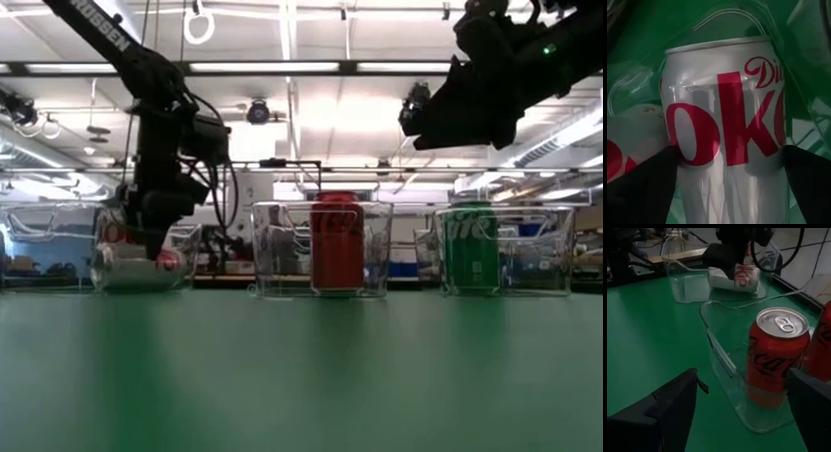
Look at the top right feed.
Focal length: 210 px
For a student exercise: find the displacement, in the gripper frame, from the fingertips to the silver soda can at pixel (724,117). Left by 0.4cm; up by 2.6cm; back by 1.3cm.
